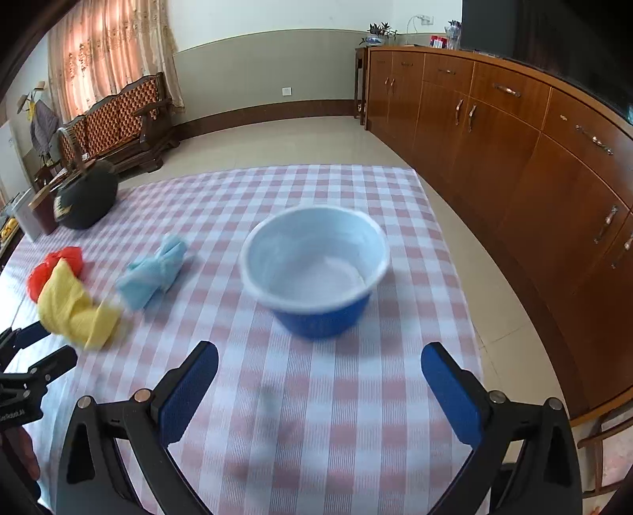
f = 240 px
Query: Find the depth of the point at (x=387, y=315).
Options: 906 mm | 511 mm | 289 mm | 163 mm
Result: 163 mm
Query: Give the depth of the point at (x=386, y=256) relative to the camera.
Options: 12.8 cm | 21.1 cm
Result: 12.8 cm
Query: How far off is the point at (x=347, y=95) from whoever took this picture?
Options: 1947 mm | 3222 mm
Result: 1947 mm
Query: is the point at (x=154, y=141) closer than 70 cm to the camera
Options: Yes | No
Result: No
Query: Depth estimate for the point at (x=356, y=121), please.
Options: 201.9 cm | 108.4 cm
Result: 201.9 cm
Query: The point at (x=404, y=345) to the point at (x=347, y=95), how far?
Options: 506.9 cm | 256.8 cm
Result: 256.8 cm
